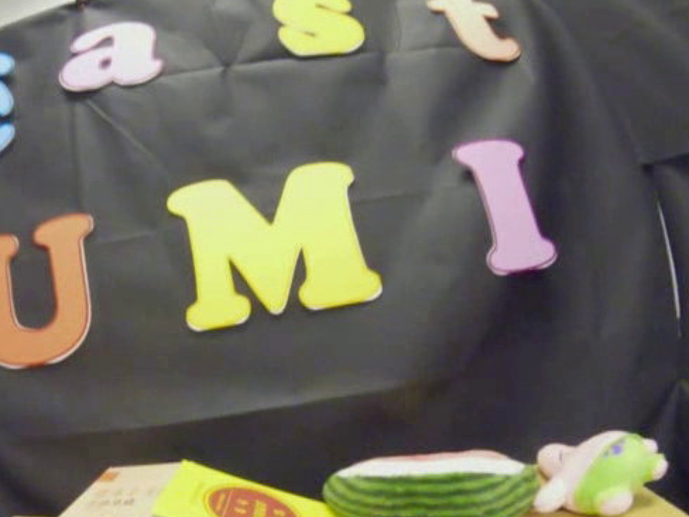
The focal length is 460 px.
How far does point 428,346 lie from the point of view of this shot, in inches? Its depth is about 31.1 inches.
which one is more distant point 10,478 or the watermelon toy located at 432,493 point 10,478
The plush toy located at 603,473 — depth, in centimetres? It's about 45.3 centimetres away.
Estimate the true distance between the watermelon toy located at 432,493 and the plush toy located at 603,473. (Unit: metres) Roughly 0.240 metres.
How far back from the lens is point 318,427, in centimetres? Roughly 74.3 centimetres.
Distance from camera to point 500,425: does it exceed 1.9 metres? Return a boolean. false
